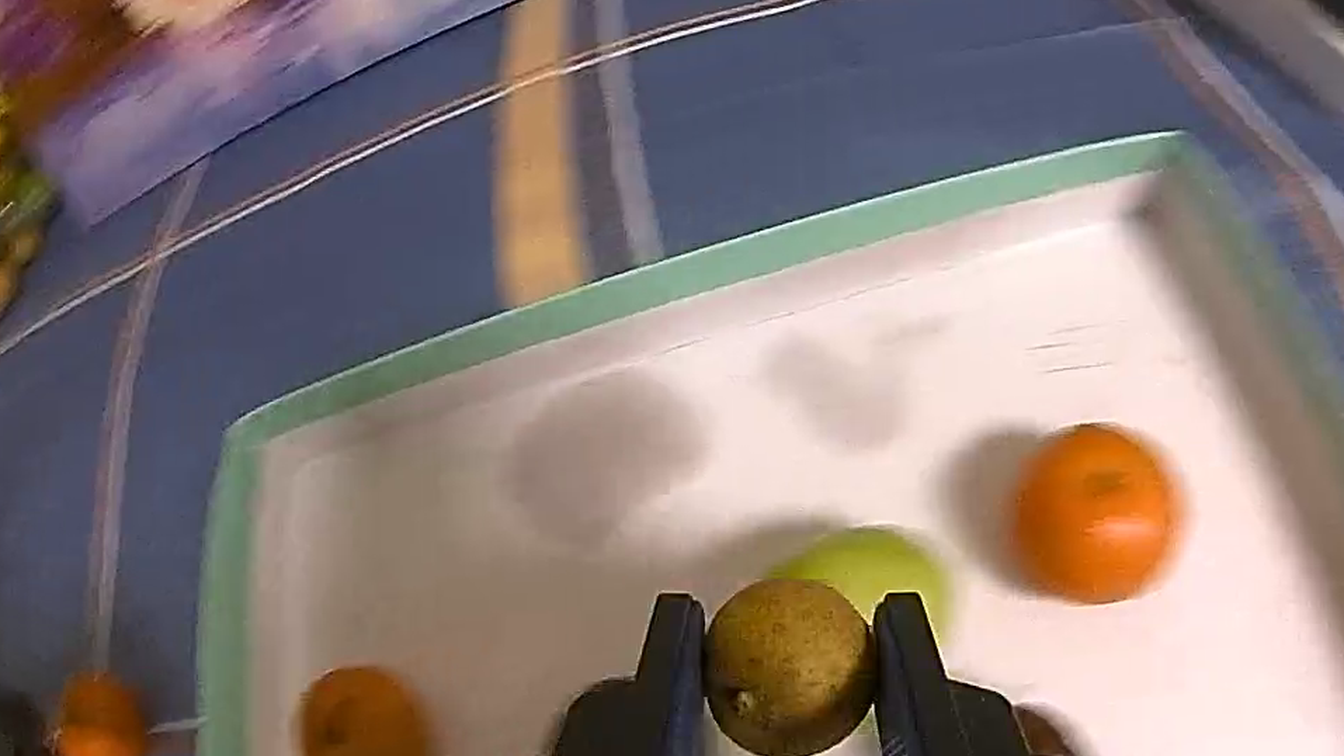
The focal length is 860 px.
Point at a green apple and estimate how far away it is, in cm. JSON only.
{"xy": [875, 567], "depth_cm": 16.4}
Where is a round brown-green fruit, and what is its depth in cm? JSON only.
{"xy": [792, 663], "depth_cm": 10.7}
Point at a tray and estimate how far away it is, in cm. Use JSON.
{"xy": [642, 291], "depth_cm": 22.4}
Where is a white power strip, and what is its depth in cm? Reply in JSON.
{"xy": [1295, 3], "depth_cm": 22.9}
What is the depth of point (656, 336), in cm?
23.7
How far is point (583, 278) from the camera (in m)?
0.253
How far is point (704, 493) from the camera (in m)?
0.217
